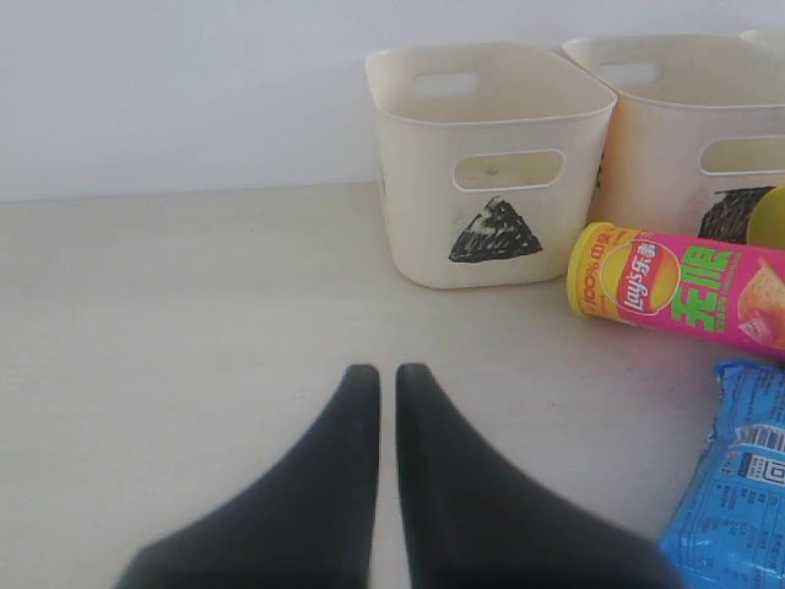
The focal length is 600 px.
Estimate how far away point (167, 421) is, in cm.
37.6
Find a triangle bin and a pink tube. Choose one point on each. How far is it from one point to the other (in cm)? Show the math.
Triangle bin: pixel (425, 233), depth: about 46.2 cm
Pink tube: pixel (680, 285), depth: about 34.6 cm
Offset in the image plane: about 14.3 cm
Depth offset = 46.2 - 34.6 = 11.6 cm
Straight-line distance = sqrt(offset in the image plane^2 + depth offset^2) = sqrt(14.3^2 + 11.6^2) = 18.4 cm
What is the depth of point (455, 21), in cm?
60.7
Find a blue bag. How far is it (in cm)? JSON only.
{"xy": [737, 492], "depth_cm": 25.3}
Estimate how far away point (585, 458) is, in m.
0.343
